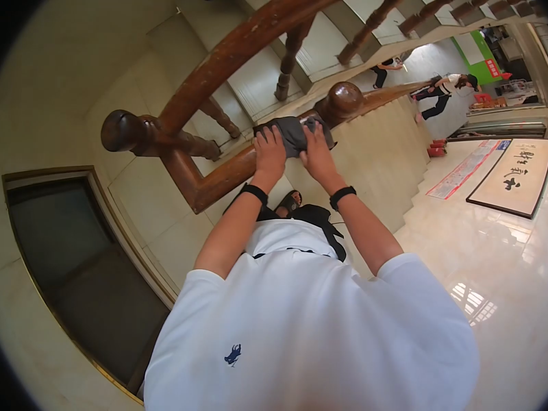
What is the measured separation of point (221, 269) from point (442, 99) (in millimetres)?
3255

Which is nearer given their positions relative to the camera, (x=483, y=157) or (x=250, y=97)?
(x=250, y=97)

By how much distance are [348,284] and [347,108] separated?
0.382 metres

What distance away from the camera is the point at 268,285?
0.985ft

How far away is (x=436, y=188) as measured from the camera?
177.9 cm

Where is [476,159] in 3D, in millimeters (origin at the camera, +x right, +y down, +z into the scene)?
(2246, -526, 1475)

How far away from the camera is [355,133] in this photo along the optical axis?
5.183 feet

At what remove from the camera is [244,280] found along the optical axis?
31.1cm

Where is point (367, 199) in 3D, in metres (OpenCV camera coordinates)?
(0.717, -0.044, 1.512)

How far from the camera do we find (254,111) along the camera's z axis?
0.931 metres

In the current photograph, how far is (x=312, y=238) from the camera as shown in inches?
19.05

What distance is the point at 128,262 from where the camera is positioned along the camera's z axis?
131.0 centimetres

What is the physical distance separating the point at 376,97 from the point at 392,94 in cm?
26.6

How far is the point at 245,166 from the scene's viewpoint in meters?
0.559

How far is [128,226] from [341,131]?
180.5 cm

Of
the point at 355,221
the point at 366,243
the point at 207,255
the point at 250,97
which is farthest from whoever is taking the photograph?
the point at 250,97

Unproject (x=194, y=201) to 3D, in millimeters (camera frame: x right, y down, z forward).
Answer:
(-233, -12, 583)

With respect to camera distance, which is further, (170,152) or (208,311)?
(170,152)

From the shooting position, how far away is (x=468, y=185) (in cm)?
134.1

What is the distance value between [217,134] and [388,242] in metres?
1.004

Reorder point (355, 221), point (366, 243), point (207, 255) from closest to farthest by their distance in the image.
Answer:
point (207, 255) → point (366, 243) → point (355, 221)

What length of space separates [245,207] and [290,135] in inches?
9.38
